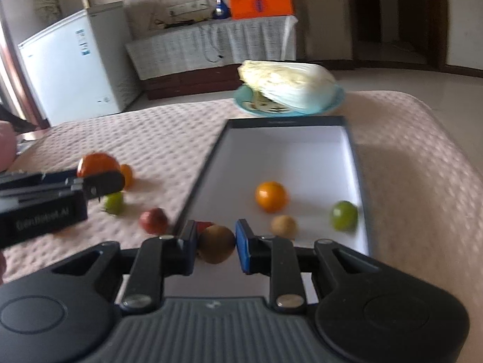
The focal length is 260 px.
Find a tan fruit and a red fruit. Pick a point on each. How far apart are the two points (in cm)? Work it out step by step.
Tan fruit: at (283, 225), depth ≈ 22.9 cm
Red fruit: at (153, 220), depth ≈ 27.0 cm
Offset in the image plane ≈ 12.9 cm
Depth offset = 27.0 − 22.9 = 4.1 cm
Distance = √(offset in the image plane² + depth offset²) = √(12.9² + 4.1²) = 13.5 cm
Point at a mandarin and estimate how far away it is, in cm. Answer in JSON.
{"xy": [97, 163], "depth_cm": 20.2}
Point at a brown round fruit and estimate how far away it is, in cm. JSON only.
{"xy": [217, 244], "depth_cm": 12.2}
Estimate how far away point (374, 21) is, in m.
2.451
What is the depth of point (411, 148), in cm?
29.9
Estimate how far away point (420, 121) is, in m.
0.344
